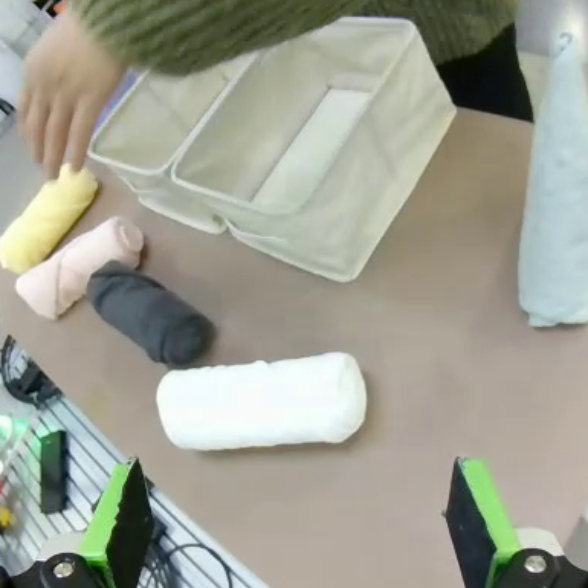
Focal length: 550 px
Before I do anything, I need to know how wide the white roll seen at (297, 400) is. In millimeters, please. Approximately 81 millimeters.
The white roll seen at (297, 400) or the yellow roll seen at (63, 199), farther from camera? My answer is the yellow roll.
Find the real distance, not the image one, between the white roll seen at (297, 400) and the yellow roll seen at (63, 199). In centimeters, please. Close to 63.2 centimeters.
